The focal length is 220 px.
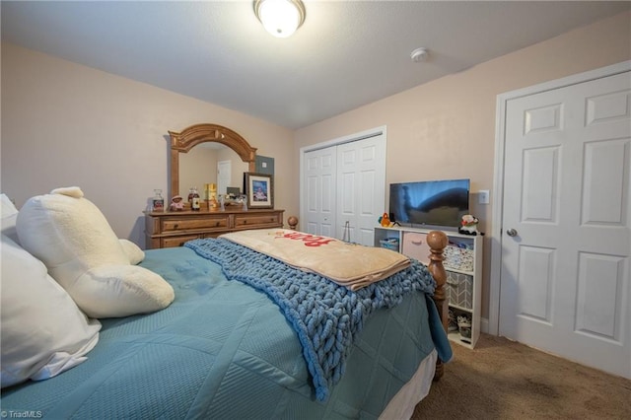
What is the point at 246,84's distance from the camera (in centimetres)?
236

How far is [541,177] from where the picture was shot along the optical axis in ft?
5.81

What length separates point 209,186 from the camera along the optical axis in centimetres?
280

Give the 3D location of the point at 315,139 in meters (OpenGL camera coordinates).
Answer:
(0.01, 1.11, -3.52)

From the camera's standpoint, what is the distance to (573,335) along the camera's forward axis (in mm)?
1657

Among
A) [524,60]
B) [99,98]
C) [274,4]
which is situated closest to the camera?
[274,4]

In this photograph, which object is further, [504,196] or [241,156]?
[241,156]

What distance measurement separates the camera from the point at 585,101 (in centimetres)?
160

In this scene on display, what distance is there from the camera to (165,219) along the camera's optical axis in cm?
220

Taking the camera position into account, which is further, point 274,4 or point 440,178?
point 440,178

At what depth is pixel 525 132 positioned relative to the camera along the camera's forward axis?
183 centimetres

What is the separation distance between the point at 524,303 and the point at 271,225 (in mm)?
2690

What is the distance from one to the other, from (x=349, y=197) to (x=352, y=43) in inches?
71.8

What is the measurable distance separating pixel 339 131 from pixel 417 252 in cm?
196

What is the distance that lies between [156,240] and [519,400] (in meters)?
2.98

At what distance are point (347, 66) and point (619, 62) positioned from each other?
6.05 ft

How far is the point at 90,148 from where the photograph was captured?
213 cm

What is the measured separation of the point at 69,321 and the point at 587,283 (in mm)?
2790

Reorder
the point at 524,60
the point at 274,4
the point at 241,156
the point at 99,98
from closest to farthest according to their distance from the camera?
the point at 274,4 < the point at 524,60 < the point at 99,98 < the point at 241,156

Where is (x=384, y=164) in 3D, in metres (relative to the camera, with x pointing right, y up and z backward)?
(0.83, 0.56, -2.72)

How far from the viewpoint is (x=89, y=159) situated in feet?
7.00

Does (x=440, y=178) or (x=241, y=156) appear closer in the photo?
(x=440, y=178)

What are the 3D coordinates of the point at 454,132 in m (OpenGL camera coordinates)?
(1.35, 0.76, -2.19)
